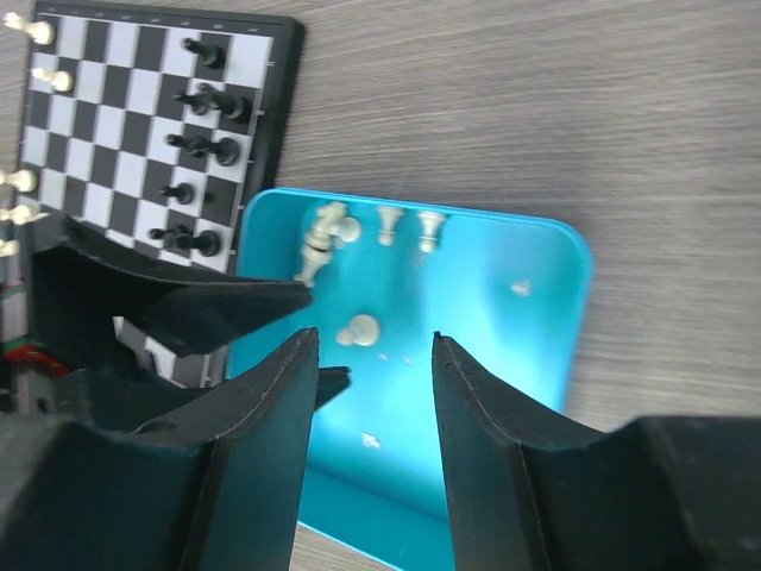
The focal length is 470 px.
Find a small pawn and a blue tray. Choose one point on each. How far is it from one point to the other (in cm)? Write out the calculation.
Small pawn: pixel (363, 330), depth ≈ 29.1 cm
Blue tray: pixel (503, 282), depth ≈ 26.0 cm
Difference in the image plane ≈ 8.5 cm
Depth difference = 29.1 - 26.0 = 3.1 cm
Distance = √(difference in the image plane² + depth difference²) = √(8.5² + 3.1²) = 9.0 cm
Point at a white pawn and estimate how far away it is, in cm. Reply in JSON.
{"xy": [62, 82], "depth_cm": 38.3}
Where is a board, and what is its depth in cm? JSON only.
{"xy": [96, 149], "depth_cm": 37.6}
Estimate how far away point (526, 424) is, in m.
0.077
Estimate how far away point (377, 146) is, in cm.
29.0
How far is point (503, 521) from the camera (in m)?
0.066
